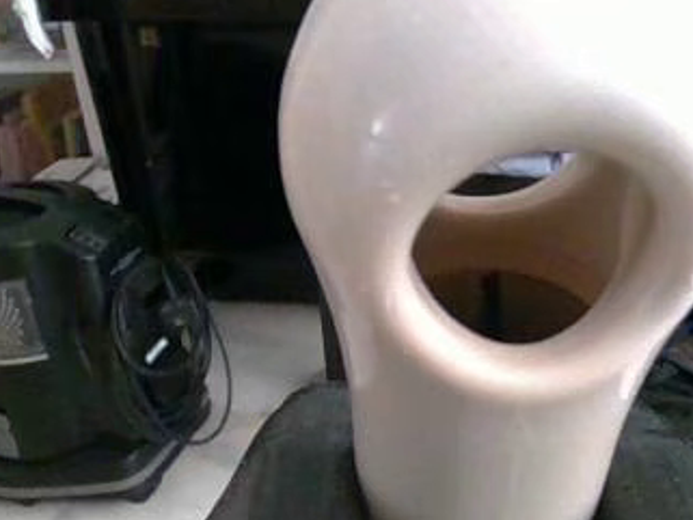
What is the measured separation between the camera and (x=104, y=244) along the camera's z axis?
1.10 metres

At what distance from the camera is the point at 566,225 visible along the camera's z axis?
0.210ft

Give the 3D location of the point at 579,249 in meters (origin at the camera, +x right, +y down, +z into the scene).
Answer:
(0.017, -0.001, 0.064)

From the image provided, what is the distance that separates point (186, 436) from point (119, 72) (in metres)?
0.53

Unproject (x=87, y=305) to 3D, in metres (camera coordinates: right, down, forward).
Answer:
(-0.315, 0.057, 1.097)

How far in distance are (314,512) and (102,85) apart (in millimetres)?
1338

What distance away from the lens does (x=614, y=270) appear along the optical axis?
6.1 centimetres

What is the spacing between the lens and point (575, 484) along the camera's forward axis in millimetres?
65

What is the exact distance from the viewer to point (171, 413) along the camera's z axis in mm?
1208

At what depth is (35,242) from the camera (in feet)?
3.53

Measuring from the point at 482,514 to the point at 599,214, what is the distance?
0.02 m

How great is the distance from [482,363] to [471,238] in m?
0.01

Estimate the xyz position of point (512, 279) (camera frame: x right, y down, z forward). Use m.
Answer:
(0.012, 0.001, 0.066)

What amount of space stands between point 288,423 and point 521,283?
0.03 m

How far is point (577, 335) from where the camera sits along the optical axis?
0.06 meters

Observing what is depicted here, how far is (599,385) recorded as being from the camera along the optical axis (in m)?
0.06

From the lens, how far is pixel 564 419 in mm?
61
